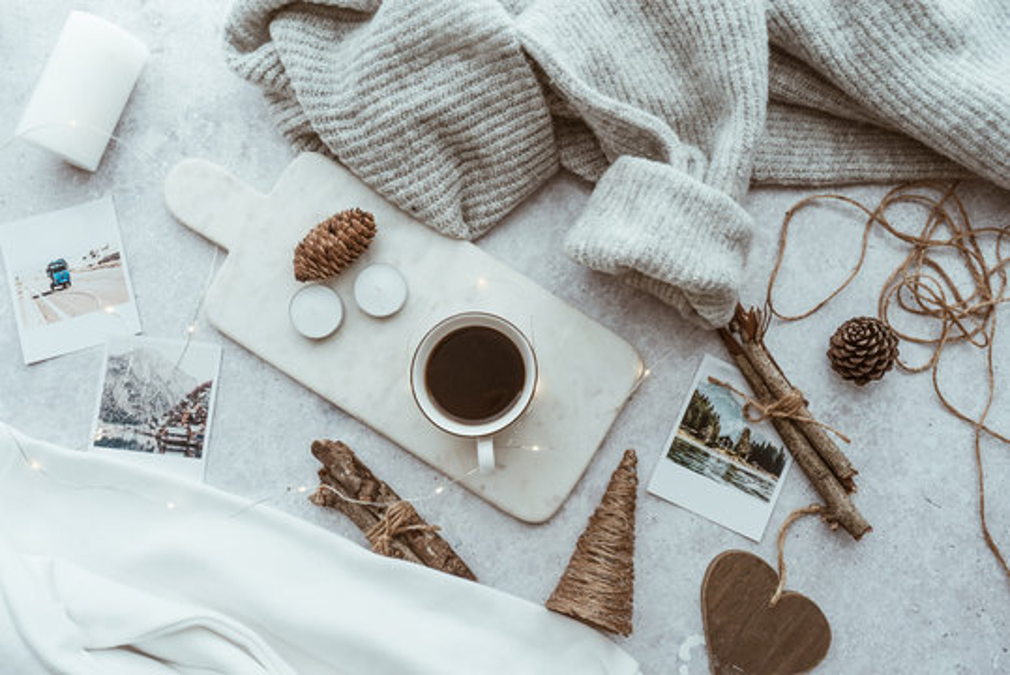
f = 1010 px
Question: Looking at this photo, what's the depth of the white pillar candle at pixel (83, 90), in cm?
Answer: 71.9 centimeters

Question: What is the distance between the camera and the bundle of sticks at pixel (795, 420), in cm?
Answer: 73.0 centimeters

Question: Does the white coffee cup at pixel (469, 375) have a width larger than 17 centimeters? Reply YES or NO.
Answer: NO

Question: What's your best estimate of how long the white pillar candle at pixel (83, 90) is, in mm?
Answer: 99 millimeters

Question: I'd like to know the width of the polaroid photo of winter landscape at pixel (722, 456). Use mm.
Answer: 97 millimeters

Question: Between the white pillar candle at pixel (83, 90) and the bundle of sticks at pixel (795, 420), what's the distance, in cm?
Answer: 56.1 centimeters

